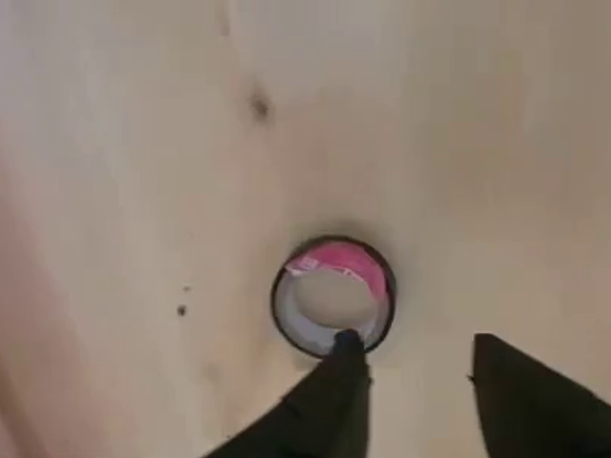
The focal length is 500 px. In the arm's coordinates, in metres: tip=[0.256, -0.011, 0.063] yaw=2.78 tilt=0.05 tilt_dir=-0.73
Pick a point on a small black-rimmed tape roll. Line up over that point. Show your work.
Small black-rimmed tape roll: at (337, 253)
Going straight down, the gripper lands at: (418, 267)
Error right in the picture ≈ -0.028 m
Error up in the picture ≈ 0.006 m
Picture right, in the arm's axes = (cos(yaw), sin(yaw)) = (cos(2.78), sin(2.78)) = (-0.935, 0.354)
Picture up, in the arm's axes = (-sin(yaw), cos(yaw)) = (-0.354, -0.935)
Move = error right * picture right + error up * picture up = -0.028 * (-0.935, 0.354) + 0.006 * (-0.354, -0.935) = (0.024, -0.016) m
New position = tip + move = (0.256, -0.011) + (0.024, -0.016) = (0.280, -0.027) m
Length of the move = sqrt(0.024^2 + (-0.016)^2) = 0.029 m
Lined up already (within 0.02 m)? 0.029 >= 0.02, so no
